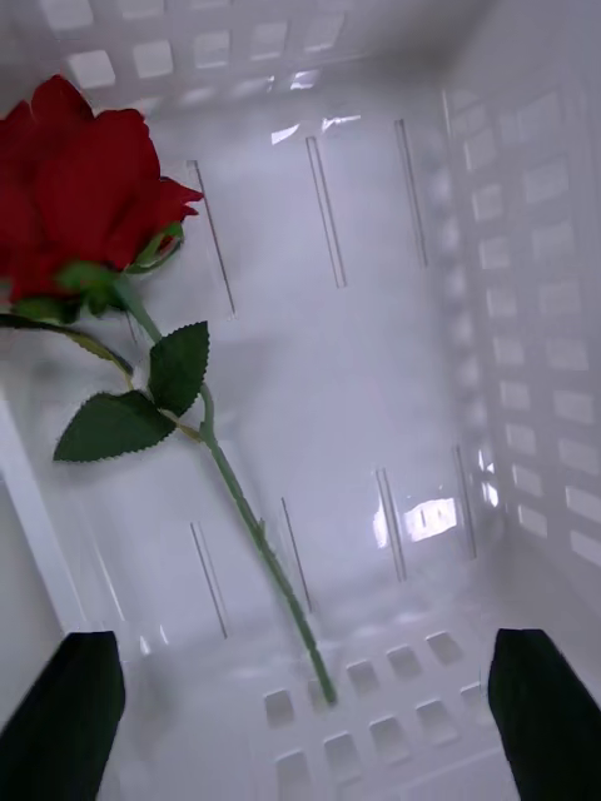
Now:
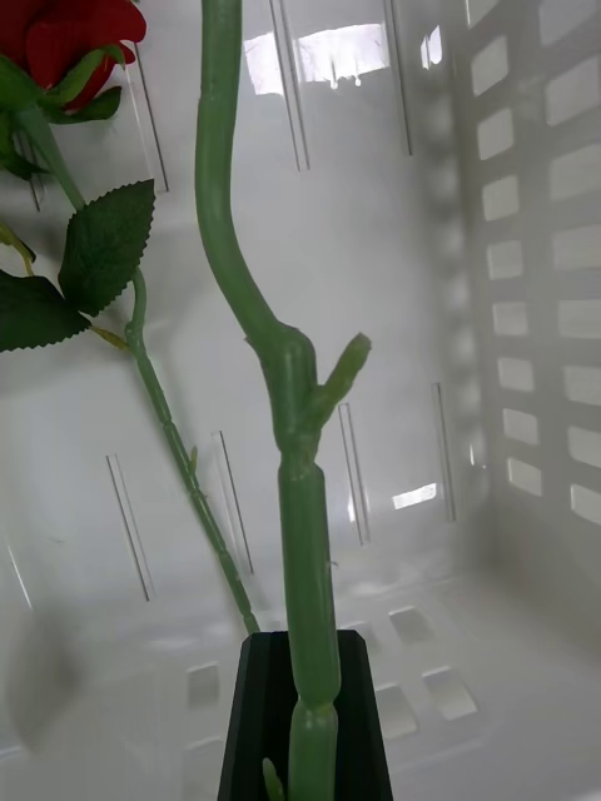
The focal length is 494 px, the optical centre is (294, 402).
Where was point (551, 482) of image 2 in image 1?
[555, 526]
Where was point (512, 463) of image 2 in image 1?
[522, 509]
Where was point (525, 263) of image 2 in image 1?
[524, 353]
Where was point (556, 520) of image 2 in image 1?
[561, 556]
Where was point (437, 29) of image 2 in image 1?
[443, 168]
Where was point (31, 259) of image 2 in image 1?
[130, 374]
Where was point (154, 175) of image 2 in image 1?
[224, 300]
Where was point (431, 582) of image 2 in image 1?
[459, 609]
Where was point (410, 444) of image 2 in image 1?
[436, 497]
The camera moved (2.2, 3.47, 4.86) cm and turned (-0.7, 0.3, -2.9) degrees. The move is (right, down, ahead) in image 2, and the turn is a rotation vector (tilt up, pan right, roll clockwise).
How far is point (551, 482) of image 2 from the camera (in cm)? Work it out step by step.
In image 1: (555, 526)
Lens distortion: small
With the camera's turn undone = (555, 526) rotated by (0.7, -0.3, 2.9) degrees = (544, 532)
Disparity in y = 532 - 482 = 50 px
Pixels from centre = 532 - 402 = 130 px
Depth = (focal length * move down - pixels from centre * move ahead) / disparity = (494 * 3.47 - 130 * 4.86) / 50 = (1714.18 - 631.8) / 50 = 1082.38 / 50 = 21.6 cm
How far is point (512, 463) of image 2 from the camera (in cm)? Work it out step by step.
In image 1: (522, 509)
Lens distortion: small
With the camera's turn undone = (522, 509) rotated by (0.7, -0.3, 2.9) degrees = (513, 514)
Disparity in y = 514 - 463 = 51 px
Pixels from centre = 514 - 402 = 112 px
Depth = (focal length * move down - pixels from centre * move ahead) / disparity = (494 * 3.47 - 112 * 4.86) / 51 = (1714.18 - 544.32) / 51 = 1169.86 / 51 = 22.9 cm
